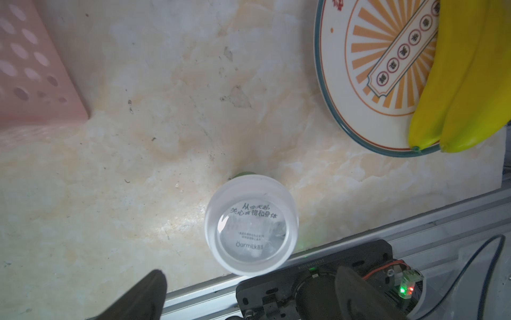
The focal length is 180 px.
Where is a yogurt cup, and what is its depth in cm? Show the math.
Pixel: (249, 230)
Endpoints: (239, 175), (262, 274)
Size in the image = √((262 - 239)² + (274 - 175)²) = 102 px
True size ≈ 7.0 cm
Depth = focal length × true size / size in the image = 180 × 7.0 / 102 = 12.4 cm
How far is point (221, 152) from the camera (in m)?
0.186
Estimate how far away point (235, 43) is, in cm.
16.3
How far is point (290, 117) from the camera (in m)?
0.183
